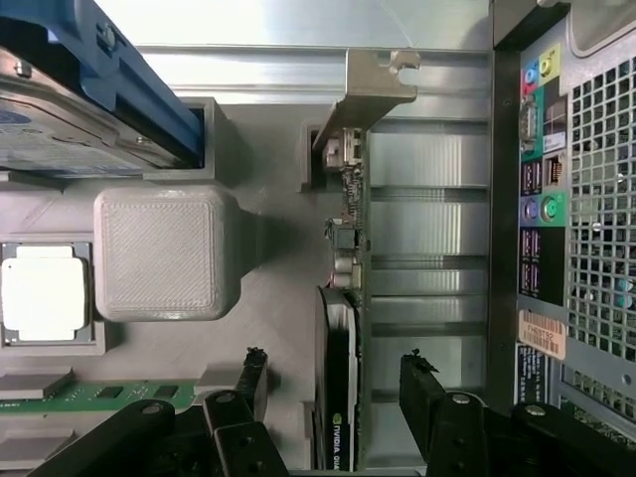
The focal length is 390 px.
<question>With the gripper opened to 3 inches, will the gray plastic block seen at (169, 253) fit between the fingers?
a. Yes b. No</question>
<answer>a</answer>
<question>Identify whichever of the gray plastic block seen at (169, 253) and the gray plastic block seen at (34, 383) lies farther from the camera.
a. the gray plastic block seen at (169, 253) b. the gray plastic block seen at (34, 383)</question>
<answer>b</answer>
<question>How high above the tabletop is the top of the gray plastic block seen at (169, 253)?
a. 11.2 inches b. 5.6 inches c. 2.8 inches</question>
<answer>b</answer>
